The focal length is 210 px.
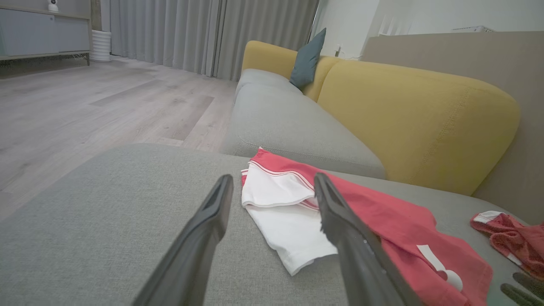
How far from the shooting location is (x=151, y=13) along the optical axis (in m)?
3.04

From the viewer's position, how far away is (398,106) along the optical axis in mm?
790

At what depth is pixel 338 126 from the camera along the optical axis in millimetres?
983

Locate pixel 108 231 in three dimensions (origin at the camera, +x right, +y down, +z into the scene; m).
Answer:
(-0.184, 0.077, 0.227)

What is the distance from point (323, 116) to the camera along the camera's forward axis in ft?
3.53

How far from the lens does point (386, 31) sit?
164.4 cm

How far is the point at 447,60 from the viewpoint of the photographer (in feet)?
3.15

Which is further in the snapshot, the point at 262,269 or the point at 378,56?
the point at 378,56

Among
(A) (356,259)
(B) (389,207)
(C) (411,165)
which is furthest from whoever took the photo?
(C) (411,165)

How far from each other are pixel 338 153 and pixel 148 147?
549 mm

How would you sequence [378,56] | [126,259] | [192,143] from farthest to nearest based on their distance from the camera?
[378,56], [192,143], [126,259]

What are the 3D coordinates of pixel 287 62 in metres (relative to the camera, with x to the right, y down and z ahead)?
(0.205, -1.313, 2.707)

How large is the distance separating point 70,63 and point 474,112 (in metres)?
3.43

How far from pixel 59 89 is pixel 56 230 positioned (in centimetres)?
201.9

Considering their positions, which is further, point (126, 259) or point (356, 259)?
point (126, 259)

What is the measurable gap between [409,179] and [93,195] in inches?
32.84

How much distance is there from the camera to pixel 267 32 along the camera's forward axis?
10.974 feet

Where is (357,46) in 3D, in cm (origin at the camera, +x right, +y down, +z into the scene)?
(75.6, -103.5, 181.9)

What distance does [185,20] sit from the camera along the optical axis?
10.259 ft

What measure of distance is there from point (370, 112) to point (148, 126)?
1306 millimetres

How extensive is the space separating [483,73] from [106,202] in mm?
1264

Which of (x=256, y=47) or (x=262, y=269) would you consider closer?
(x=262, y=269)

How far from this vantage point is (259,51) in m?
2.69
